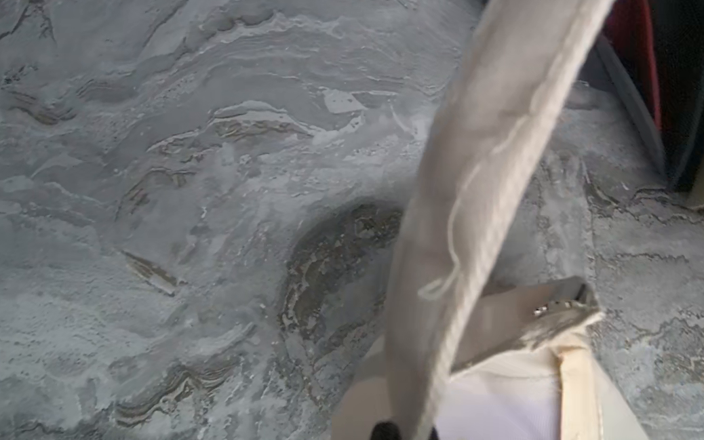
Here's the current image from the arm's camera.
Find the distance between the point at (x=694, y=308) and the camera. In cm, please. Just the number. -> 31.4
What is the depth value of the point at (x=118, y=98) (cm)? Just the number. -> 38.8
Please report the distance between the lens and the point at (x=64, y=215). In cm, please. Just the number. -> 36.9
